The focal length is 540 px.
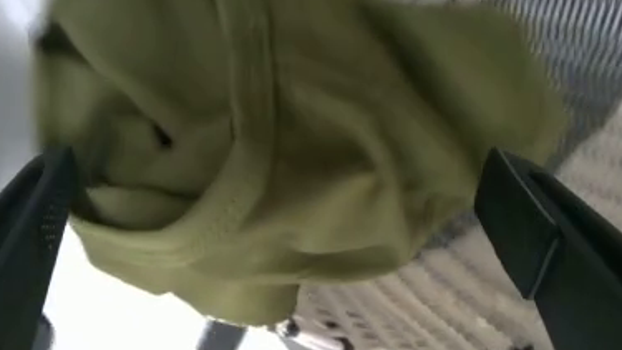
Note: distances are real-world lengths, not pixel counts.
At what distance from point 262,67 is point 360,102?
0.029 meters

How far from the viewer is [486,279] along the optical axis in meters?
0.452

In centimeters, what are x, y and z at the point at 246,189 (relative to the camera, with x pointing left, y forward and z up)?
(1.8, 14.3, -0.4)

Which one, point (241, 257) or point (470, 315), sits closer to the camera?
point (241, 257)

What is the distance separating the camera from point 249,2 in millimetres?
152

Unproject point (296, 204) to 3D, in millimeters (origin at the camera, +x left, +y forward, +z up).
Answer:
(5, 150, -8)

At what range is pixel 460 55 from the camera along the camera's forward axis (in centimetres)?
16.4

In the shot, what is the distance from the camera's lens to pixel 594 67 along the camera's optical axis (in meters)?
0.573

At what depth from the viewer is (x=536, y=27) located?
0.604 m

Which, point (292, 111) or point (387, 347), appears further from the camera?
point (387, 347)

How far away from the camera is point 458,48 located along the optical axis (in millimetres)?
164

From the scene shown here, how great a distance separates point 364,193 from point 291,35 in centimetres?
5.0

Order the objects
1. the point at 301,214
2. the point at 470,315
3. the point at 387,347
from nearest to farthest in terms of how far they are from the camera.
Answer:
the point at 301,214 → the point at 387,347 → the point at 470,315

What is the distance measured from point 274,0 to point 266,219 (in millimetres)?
64

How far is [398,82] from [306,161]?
3.7 centimetres

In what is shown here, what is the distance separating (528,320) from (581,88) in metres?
0.282

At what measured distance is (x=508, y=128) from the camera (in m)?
0.169

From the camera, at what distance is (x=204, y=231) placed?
0.489 ft

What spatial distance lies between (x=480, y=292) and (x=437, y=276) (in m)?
0.034

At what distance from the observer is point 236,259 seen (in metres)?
0.174

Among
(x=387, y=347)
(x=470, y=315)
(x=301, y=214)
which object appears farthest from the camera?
(x=470, y=315)

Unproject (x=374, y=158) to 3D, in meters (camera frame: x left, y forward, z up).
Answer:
(-0.017, 0.154, 0.005)
